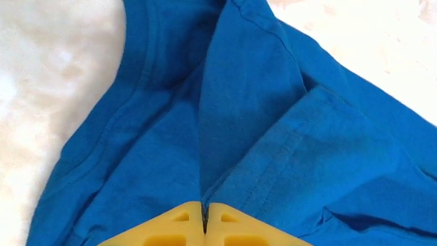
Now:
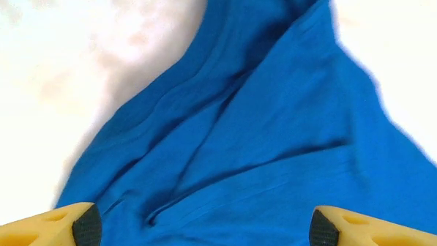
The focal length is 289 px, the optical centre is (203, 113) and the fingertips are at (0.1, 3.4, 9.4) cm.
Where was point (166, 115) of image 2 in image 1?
[117, 139]
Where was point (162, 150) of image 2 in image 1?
[121, 176]
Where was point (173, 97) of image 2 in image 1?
[118, 120]
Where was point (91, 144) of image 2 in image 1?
[45, 189]
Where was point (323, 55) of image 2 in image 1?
[265, 23]
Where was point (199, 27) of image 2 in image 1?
[125, 43]
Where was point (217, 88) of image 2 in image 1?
[163, 99]
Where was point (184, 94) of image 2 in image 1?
[130, 113]
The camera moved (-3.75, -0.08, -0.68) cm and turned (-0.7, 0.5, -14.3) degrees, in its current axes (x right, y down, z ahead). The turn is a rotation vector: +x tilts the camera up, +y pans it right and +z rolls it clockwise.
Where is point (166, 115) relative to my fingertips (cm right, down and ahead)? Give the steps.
In image 1: (117, 139)
Lens distortion: small
Corrected for the turn = (117, 139) rotated by (0.7, -0.5, 14.3) degrees = (111, 113)
Shift in x = 111 - 166 = -55 px
Pixels from centre = 111 - 203 = -92 px
Depth = (focal length · move right - pixels from centre · move ahead) / shift = (289 · (-3.75) - (-92) · (-0.68)) / (-55) = (-1083.75 - 62.56) / (-55) = -1146.31 / (-55) = 20.8 cm
Right of the camera = (x - centre x) · depth / focal length = (166 - 203) · 20.8 / 289 = -2.7 cm
Down from the camera = (y - centre y) · depth / focal length = (115 - 113) · 20.8 / 289 = 0.1 cm
From the fingertips = (right, down, depth) - fingertips = (-2.7, 0.1, 20.8) - (0.1, 3.4, 9.4) = (-2.8, -3.3, 11.4) cm
Would closing now pinch that exact spot? no
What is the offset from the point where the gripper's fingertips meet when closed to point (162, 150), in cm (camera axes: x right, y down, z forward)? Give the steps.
In image 1: (121, 176)
Lens distortion: small
Corrected for the turn = (121, 176) rotated by (0.7, -0.5, 14.3) degrees = (106, 150)
Shift in x = 106 - 162 = -56 px
Pixels from centre = 106 - 203 = -97 px
Depth = (focal length · move right - pixels from centre · move ahead) / shift = (289 · (-3.75) - (-97) · (-0.68)) / (-56) = (-1083.75 - 65.96) / (-56) = -1149.71 / (-56) = 20.5 cm
Right of the camera = (x - centre x) · depth / focal length = (162 - 203) · 20.5 / 289 = -2.9 cm
Down from the camera = (y - centre y) · depth / focal length = (150 - 113) · 20.5 / 289 = 2.6 cm
From the fingertips = (right, down, depth) - fingertips = (-2.9, 2.6, 20.5) - (0.1, 3.4, 9.4) = (-3.0, -0.8, 11.1) cm
Would closing now pinch that exact spot? no
